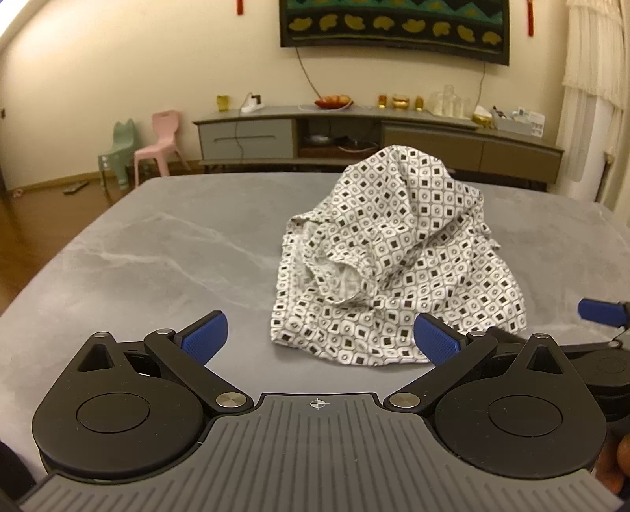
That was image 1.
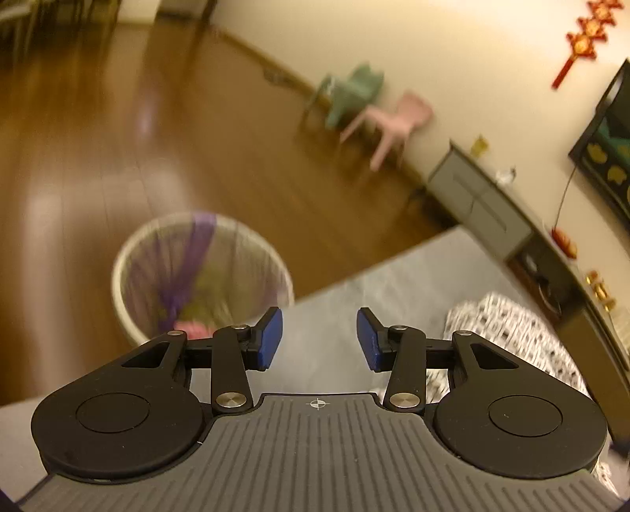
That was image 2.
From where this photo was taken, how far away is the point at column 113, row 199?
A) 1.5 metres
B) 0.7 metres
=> B
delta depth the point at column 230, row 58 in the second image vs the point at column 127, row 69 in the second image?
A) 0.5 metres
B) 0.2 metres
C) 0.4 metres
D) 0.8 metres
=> D
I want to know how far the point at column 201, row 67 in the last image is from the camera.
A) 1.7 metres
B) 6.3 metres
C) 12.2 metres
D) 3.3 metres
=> A
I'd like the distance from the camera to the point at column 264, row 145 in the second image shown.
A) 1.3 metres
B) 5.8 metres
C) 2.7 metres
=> A
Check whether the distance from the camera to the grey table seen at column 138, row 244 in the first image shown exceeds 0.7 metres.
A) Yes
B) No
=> B
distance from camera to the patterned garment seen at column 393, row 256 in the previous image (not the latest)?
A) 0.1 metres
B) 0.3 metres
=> B
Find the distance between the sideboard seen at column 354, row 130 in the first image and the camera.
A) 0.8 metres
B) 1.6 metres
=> B
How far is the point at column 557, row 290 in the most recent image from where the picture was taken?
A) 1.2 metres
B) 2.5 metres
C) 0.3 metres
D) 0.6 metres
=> A
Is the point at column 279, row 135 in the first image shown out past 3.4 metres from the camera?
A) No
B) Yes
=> A
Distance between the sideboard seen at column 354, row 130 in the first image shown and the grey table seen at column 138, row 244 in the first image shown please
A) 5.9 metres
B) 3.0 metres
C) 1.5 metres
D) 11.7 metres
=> C
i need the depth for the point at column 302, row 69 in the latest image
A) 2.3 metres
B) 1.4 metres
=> A
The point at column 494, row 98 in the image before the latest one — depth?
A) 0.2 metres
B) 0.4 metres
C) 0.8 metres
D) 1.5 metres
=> D
